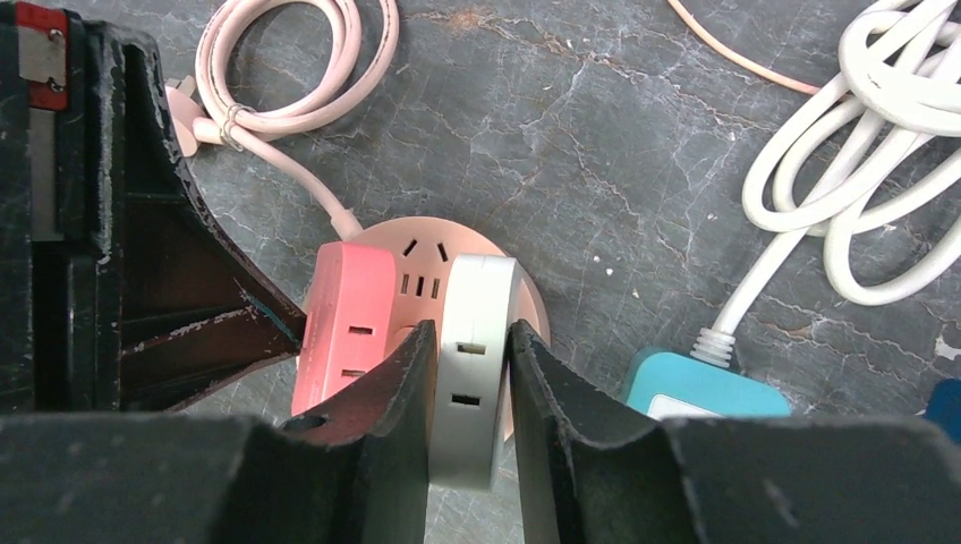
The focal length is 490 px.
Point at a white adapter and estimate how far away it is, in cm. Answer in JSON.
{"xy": [465, 448], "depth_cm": 12.1}
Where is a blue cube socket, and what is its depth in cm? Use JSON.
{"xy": [675, 385], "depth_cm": 16.1}
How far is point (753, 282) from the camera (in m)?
0.173
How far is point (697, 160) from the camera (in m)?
0.196
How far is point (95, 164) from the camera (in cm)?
10.8
